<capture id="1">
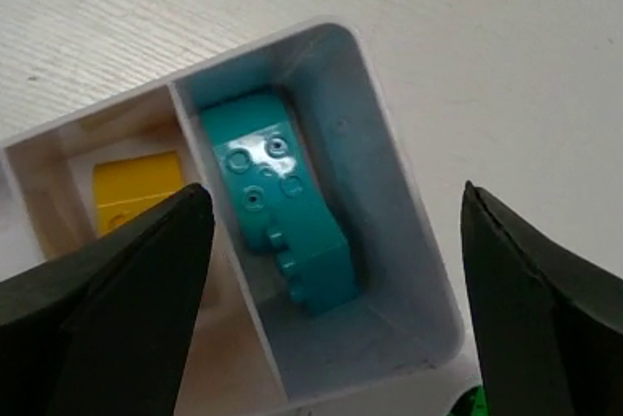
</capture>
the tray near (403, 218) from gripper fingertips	1.2 inches.
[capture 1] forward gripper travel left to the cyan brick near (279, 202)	0.9 inches.
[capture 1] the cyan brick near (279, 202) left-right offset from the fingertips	Left by 0.7 inches.
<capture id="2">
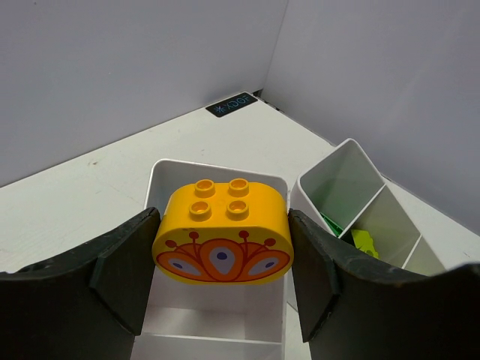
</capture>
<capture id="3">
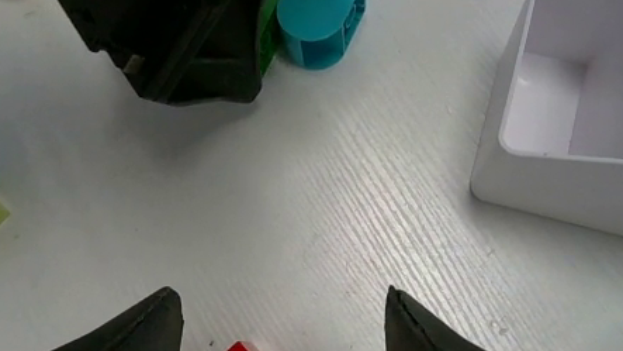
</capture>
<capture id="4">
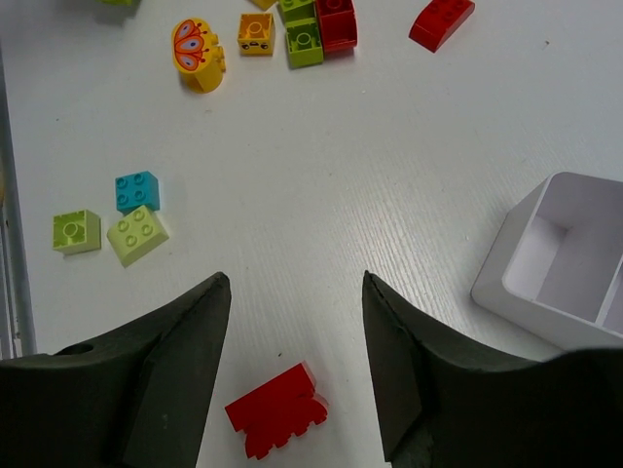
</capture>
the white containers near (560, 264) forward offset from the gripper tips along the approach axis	3.4 inches.
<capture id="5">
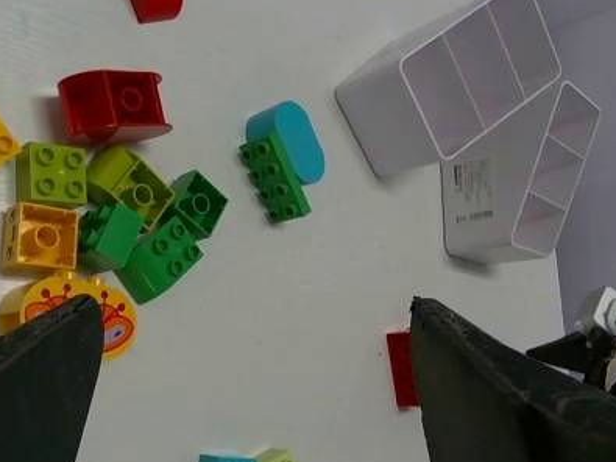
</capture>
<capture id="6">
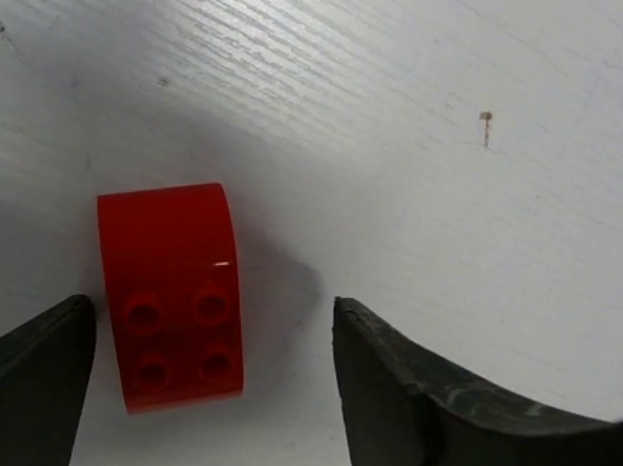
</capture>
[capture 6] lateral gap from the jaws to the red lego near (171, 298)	Left by 0.3 inches.
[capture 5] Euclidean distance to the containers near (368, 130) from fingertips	16.3 inches.
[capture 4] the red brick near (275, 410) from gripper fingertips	6.3 inches.
